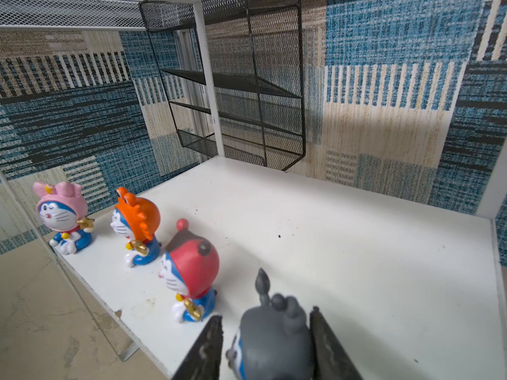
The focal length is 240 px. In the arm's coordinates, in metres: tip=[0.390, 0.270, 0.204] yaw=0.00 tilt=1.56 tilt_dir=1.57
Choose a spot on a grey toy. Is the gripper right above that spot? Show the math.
Grey toy: pixel (272, 345)
Spot straight below the gripper: (263, 331)
Gap right in the picture ~ 0.004 m
Gap up in the picture ~ -0.016 m
Picture right, in the arm's axes = (cos(yaw), sin(yaw)) = (cos(0.00), sin(0.00)) = (1.000, 0.000)
Picture up, in the arm's axes = (-sin(yaw), cos(yaw)) = (0.000, 1.000)
Move = gap right * picture right + gap up * picture up = 0.004 * (1.000, 0.000) + (-0.016) * (0.000, 1.000) = (0.004, -0.016) m
Target = tip + move = (0.390, 0.270) + (0.004, -0.016) = (0.394, 0.254) m
Length of the move = sqrt(0.004**2 + (-0.016)**2) = 0.016 m
Lined up (within 0.02 m)? 0.016 < 0.02, so yes
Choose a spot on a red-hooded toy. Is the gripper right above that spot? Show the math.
Red-hooded toy: pixel (193, 268)
Spot straight below the gripper: (263, 331)
Gap right in the picture ~ -0.031 m
Gap up in the picture ~ 0.021 m
Picture right, in the arm's axes = (cos(yaw), sin(yaw)) = (cos(0.00), sin(0.00)) = (1.000, 0.000)
Picture up, in the arm's axes = (-sin(yaw), cos(yaw)) = (0.000, 1.000)
Move = gap right * picture right + gap up * picture up = -0.031 * (1.000, 0.000) + 0.021 * (0.000, 1.000) = (-0.031, 0.021) m
Target = tip + move = (0.390, 0.270) + (-0.031, 0.021) = (0.359, 0.291) m
Length of the move = sqrt((-0.031)**2 + 0.021**2) = 0.037 m
Lined up (within 0.02 m)? 0.037 >= 0.02, so no
